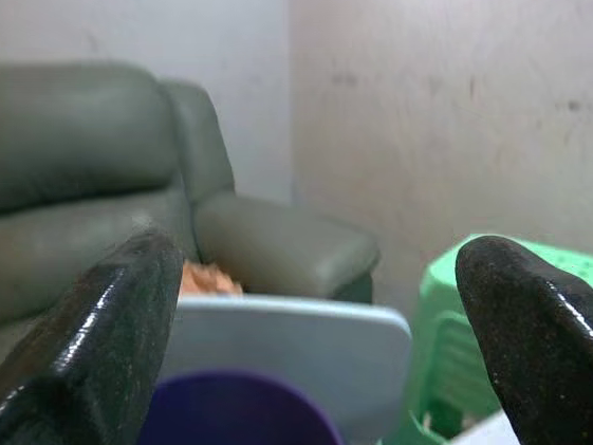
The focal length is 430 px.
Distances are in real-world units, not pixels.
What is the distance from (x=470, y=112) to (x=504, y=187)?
0.596 ft

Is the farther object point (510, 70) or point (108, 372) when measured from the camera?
point (510, 70)

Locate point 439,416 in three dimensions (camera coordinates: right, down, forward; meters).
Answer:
(0.254, 0.346, 0.761)

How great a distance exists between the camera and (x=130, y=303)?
2.70 inches

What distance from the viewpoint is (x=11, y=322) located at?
35.06 inches

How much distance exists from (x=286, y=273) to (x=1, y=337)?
594 millimetres

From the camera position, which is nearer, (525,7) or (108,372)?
(108,372)

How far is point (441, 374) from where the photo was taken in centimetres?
72.1

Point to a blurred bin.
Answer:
(243, 434)

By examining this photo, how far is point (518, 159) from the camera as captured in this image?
88.7 cm

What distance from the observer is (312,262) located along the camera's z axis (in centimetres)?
83.6

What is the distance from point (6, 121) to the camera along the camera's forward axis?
0.902m

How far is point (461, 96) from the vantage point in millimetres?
966

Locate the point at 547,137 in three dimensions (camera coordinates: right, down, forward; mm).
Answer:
(483, -163, 840)

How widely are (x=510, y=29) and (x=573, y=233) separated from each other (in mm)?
418

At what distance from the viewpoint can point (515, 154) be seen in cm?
89.2

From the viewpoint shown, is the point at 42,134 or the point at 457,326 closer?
the point at 457,326

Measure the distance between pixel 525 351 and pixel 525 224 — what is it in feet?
3.054
